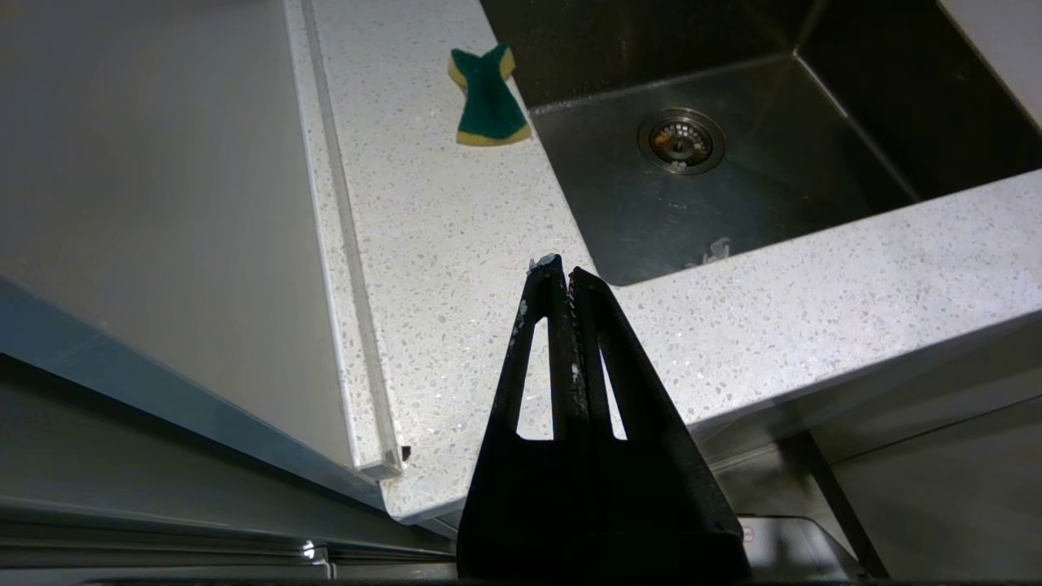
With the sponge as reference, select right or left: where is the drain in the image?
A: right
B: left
A: right
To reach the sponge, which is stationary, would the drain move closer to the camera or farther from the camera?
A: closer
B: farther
A: closer
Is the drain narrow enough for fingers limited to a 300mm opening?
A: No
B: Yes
B: Yes
